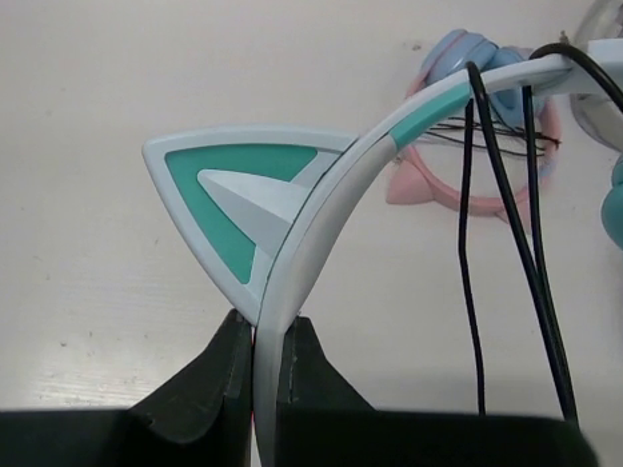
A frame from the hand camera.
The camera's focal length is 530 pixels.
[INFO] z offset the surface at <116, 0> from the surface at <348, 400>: 0.555 m
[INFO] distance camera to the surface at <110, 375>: 0.466 m
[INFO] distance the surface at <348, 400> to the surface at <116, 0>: 0.679 m
